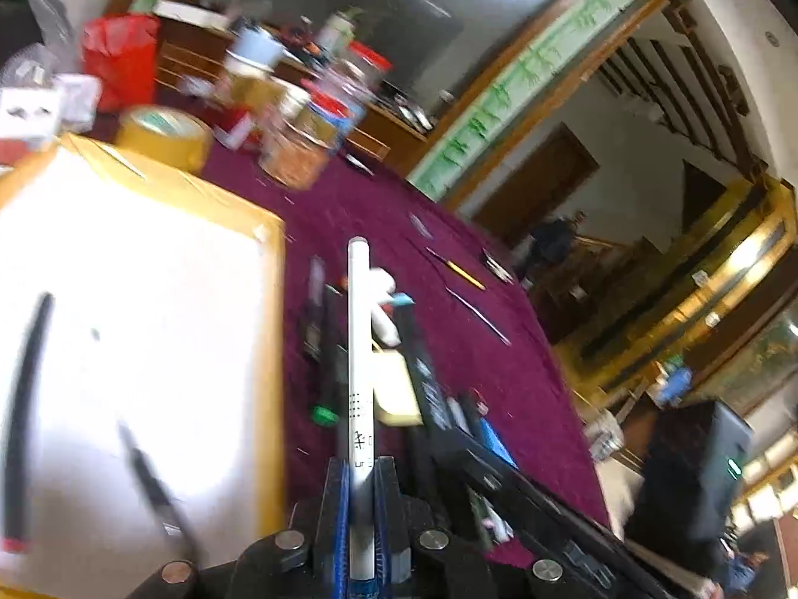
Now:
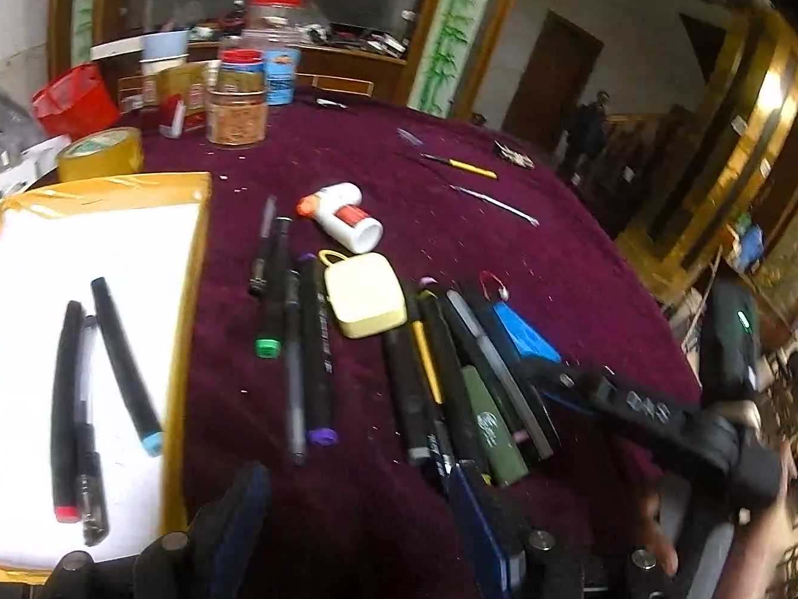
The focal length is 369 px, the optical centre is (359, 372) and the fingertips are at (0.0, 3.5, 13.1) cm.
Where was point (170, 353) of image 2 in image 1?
[247, 396]
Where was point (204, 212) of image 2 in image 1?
[281, 263]
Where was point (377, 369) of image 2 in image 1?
[398, 455]
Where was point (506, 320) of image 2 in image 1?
[485, 431]
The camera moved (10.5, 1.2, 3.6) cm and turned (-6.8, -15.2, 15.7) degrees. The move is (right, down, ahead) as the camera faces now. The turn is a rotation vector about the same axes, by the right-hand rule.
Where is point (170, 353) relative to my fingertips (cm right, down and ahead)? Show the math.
Match in image 1: (247, 396)
Lens distortion: too large to triangulate
Depth by eye ≈ 20.1 cm
Right of the camera ≈ -11.3 cm
Down from the camera ≈ -1.1 cm
Offset = (right, down, depth) - fingertips = (-11.3, -1.1, 20.1) - (0.0, 3.5, 13.1) = (-11.3, -4.6, 7.0) cm
Is that point where the fingertips would close? no
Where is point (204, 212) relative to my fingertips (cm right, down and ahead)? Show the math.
Match in image 1: (281, 263)
Lens distortion: too large to triangulate
Depth by eye ≈ 24.8 cm
Right of the camera ≈ -12.0 cm
Down from the camera ≈ -12.4 cm
Offset = (right, down, depth) - fingertips = (-12.0, -12.4, 24.8) - (0.0, 3.5, 13.1) = (-12.0, -15.9, 11.7) cm
Is that point where the fingertips would close? no
